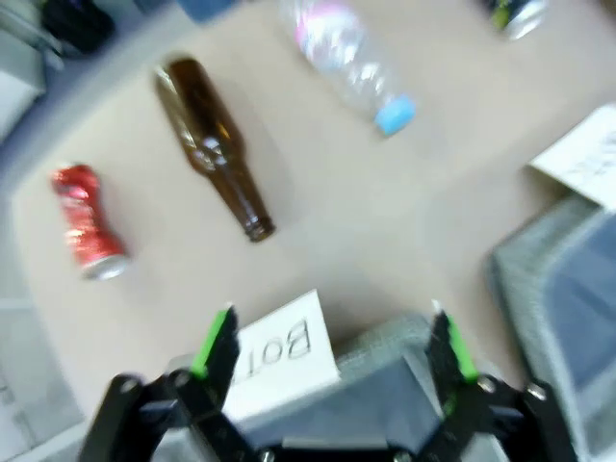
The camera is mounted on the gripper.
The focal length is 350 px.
Query: Wider than 30 mm? I mean the brown bottle.
Result: Yes.
Query: Could you work out the distance between the brown bottle at 210,140 and the dark can at 516,18? Tell me briefly.
Result: Roughly 319 mm in a straight line.
